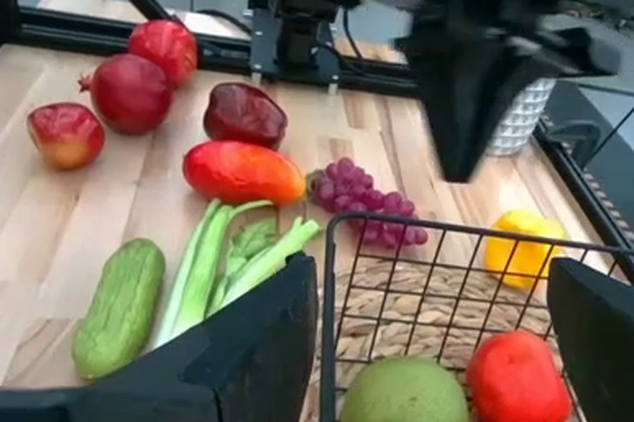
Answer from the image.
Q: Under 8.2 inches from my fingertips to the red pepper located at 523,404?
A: Nope.
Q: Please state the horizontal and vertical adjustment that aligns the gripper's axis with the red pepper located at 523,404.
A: 8 centimetres right, then 21 centimetres down.
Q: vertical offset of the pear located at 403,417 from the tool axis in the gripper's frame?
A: 18 centimetres down.
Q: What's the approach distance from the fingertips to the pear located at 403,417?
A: 15 centimetres.
